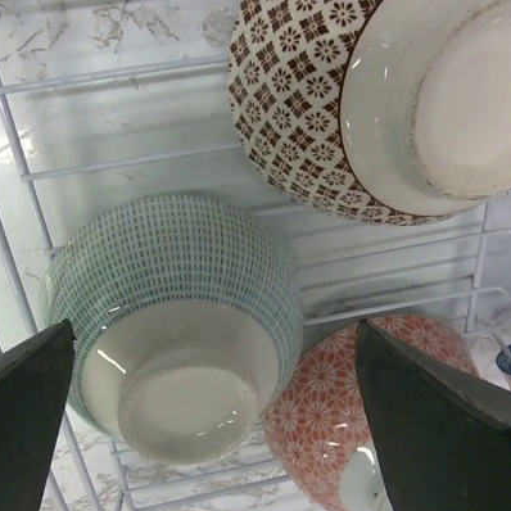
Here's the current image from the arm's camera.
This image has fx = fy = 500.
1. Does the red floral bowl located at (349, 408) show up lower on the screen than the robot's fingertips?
Yep.
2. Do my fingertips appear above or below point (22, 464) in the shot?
Above.
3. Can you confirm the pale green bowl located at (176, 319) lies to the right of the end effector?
Nope.
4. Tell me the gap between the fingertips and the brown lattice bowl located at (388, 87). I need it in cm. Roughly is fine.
8cm.
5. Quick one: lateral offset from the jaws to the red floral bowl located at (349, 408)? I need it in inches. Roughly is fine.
2in to the right.
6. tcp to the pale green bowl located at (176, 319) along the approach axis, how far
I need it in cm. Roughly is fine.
1cm.
